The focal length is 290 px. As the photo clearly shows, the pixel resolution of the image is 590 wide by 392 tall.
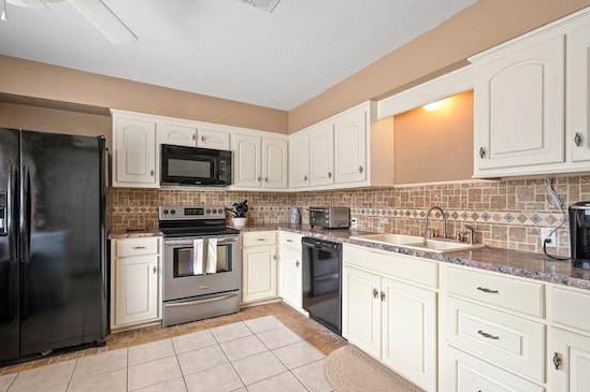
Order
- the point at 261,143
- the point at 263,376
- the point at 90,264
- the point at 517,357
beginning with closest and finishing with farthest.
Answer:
the point at 517,357 < the point at 263,376 < the point at 90,264 < the point at 261,143

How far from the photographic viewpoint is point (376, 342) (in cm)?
214

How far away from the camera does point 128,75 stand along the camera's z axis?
298 centimetres

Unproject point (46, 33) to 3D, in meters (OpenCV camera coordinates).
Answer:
(-1.90, -1.24, 2.23)

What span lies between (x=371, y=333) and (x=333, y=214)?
1.26 metres

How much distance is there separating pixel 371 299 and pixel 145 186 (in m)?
2.52

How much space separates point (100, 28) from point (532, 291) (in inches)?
103

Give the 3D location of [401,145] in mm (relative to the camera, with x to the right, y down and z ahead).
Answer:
(1019, -484, 2738)

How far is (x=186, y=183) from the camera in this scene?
10.8ft

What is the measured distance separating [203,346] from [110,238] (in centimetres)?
129

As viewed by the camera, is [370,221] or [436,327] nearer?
[436,327]

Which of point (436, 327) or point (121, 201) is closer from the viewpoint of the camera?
point (436, 327)

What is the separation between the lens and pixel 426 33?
210 centimetres

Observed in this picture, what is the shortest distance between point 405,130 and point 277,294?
237 centimetres

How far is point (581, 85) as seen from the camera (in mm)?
1339

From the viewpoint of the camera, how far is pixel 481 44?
1757mm

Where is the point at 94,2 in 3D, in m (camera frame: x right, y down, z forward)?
(-1.01, -0.98, 1.46)

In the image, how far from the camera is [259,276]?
343 cm

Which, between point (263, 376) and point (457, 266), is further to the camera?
point (263, 376)

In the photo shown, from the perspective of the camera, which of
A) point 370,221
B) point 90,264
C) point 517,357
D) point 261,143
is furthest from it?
point 261,143

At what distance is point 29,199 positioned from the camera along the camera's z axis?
2.25 metres

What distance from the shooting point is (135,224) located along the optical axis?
3.31 metres

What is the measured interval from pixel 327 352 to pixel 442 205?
1.52m
